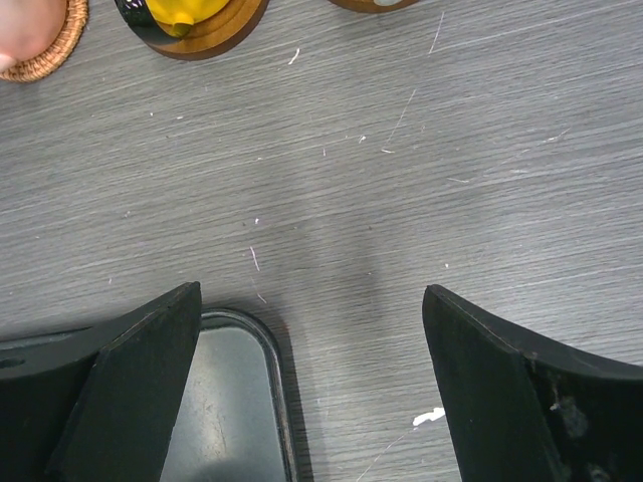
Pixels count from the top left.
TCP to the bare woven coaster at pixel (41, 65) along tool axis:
19.6 cm
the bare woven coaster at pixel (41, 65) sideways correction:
19.4 cm left
